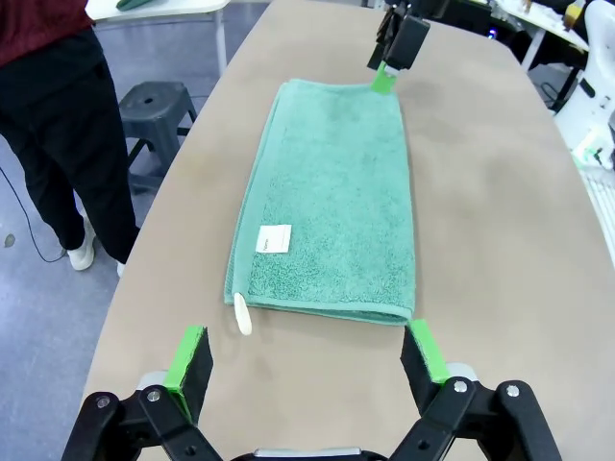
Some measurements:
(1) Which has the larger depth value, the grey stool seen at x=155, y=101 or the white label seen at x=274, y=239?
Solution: grey stool
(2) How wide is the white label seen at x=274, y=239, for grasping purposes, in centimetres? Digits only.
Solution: 3.0
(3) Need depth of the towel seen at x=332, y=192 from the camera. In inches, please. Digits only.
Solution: 14.5
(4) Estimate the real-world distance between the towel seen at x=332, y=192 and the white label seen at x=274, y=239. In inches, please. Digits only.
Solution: 3.3
